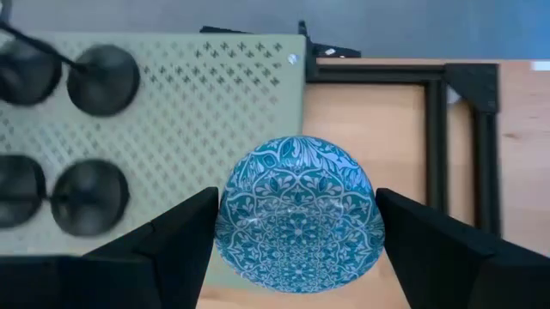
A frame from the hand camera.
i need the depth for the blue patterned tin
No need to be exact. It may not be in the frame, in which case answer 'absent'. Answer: Maybe 4 in.
